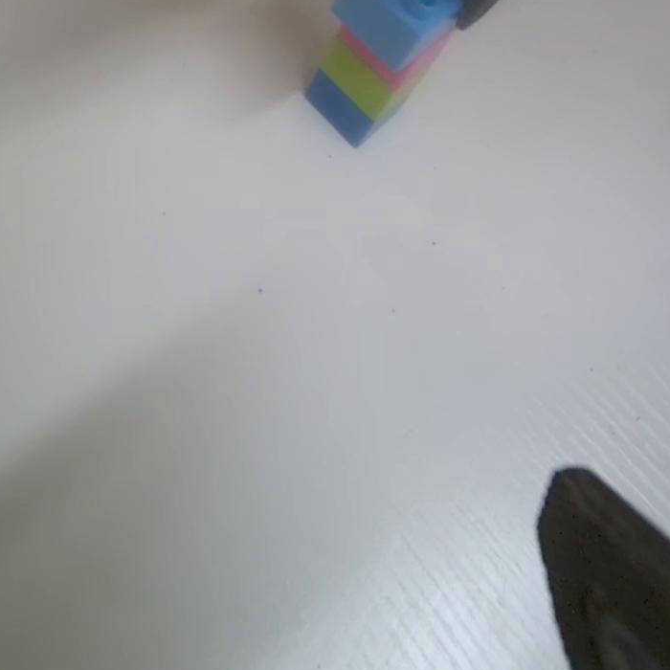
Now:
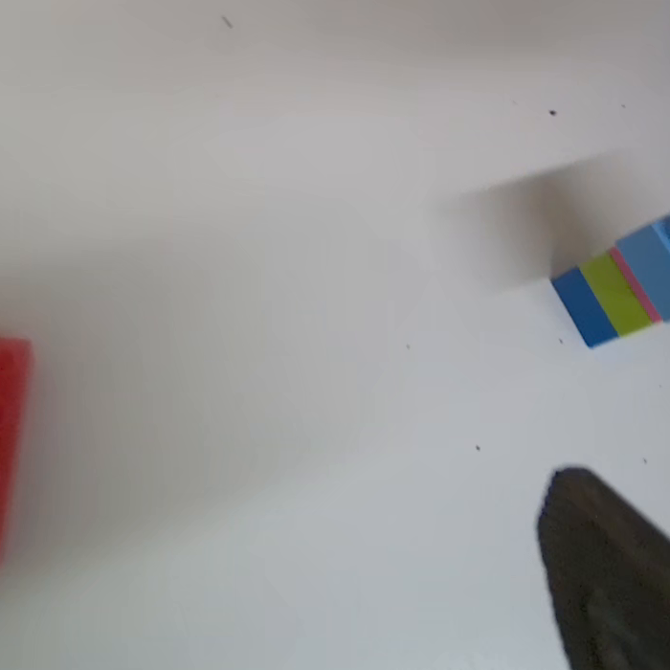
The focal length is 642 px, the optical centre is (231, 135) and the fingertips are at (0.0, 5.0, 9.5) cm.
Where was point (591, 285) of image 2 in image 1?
[336, 80]
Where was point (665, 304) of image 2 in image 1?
[405, 67]
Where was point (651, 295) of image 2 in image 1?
[390, 64]
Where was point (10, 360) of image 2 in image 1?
out of view
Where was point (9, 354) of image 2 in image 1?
out of view
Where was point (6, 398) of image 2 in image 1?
out of view
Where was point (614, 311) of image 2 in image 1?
[362, 97]
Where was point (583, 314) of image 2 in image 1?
[339, 114]
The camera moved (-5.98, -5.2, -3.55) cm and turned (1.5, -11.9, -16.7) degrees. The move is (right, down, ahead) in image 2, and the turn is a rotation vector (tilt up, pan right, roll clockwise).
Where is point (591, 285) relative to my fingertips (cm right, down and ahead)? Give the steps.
In image 1: (336, 80)
Lens distortion: small, but non-square pixels can throw off triangulation
Depth by eye: about 28.0 cm
Right of the camera: about 15.7 cm
Down from the camera: about 6.1 cm
Offset = (right, down, depth) - fingertips = (15.7, 6.1, 28.0) - (0.0, 5.0, 9.5) = (15.7, 1.1, 18.5) cm
Between the fingers? no
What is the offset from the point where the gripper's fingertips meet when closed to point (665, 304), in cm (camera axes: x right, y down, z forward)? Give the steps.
In image 1: (405, 67)
Lens distortion: small, but non-square pixels can throw off triangulation
Depth by eye: about 24.4 cm
Right of the camera: about 16.5 cm
Down from the camera: about 6.0 cm
Offset = (right, down, depth) - fingertips = (16.5, 6.0, 24.4) - (0.0, 5.0, 9.5) = (16.5, 1.0, 14.9) cm
Between the fingers? no
